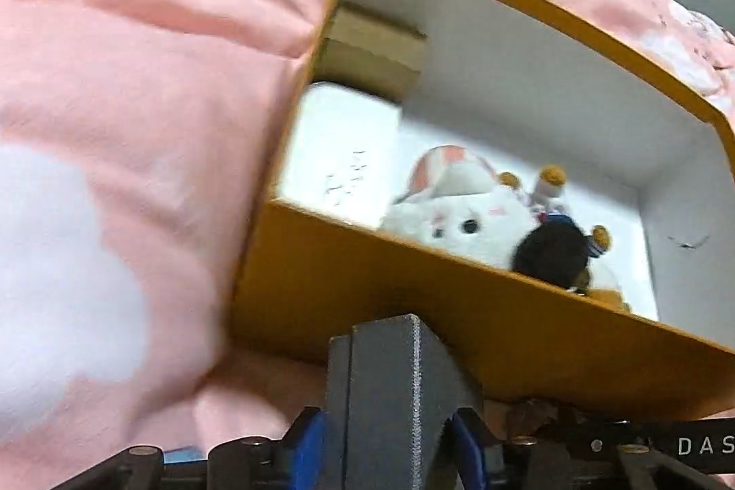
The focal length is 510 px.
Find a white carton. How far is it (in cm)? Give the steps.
Location: (340, 150)
Endpoints: (290, 138), (391, 168)
Size in the image = sqrt((391 - 290)^2 + (168 - 138)^2) = 105 px
Physical size: about 5.2 cm
Depth = focal length * physical size / size in the image = 510 * 5.2 / 105 = 25.3 cm
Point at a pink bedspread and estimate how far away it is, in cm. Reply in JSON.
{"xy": [16, 150], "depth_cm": 10.7}
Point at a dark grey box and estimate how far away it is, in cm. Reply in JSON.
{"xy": [391, 429], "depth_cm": 12.6}
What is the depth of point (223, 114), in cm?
18.7
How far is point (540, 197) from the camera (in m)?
0.262
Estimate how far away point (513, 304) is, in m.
0.154
